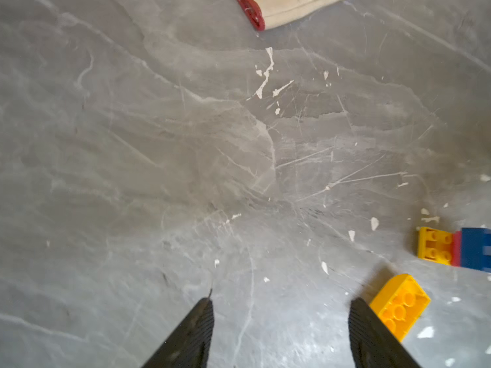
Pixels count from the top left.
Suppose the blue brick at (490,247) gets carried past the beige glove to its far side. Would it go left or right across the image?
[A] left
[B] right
A
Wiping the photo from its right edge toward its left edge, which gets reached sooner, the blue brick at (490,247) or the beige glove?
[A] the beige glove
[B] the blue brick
B
